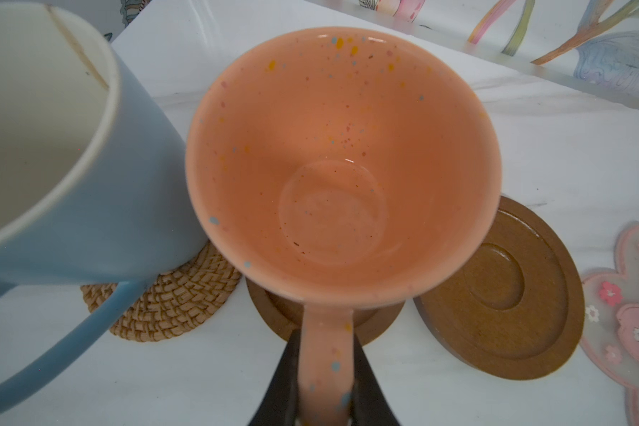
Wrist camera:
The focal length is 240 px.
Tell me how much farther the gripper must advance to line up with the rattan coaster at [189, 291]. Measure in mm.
52 mm.
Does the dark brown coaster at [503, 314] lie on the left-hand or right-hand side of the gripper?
Right.
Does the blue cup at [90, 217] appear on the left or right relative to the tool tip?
Left.
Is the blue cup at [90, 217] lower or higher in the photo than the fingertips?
Higher.
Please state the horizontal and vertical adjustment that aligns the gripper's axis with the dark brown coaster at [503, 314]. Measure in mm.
115 mm to the right, then 35 mm down.
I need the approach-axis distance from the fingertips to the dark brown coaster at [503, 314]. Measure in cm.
4 cm.
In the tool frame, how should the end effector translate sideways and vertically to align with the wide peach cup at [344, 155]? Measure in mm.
15 mm to the right, then 49 mm up.
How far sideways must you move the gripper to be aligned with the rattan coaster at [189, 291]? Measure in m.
0.08 m to the left.
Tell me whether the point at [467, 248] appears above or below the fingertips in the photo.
Above.
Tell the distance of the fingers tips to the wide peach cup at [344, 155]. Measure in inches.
4 in.
